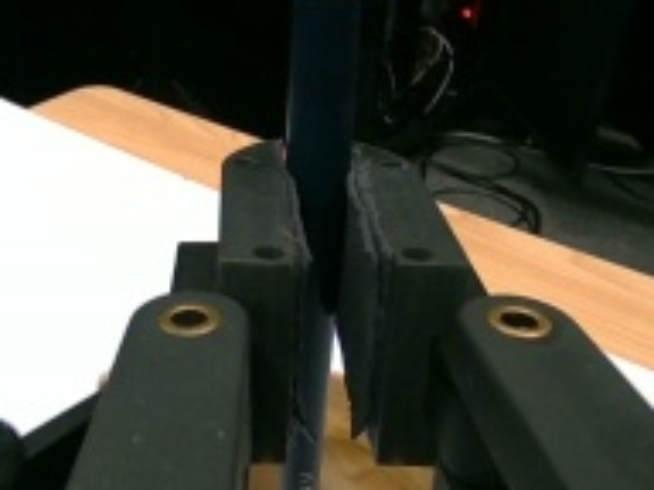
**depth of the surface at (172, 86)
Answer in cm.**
The surface at (172, 86) sits about 150.9 centimeters away.

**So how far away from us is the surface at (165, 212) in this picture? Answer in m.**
About 0.405 meters from the camera.

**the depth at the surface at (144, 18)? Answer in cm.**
The surface at (144, 18) sits about 140.4 centimeters away.

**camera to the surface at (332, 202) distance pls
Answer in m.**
Close to 0.092 meters.

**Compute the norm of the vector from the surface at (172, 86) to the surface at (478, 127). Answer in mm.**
Roughly 874 millimeters.

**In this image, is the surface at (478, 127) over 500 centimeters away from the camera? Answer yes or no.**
no

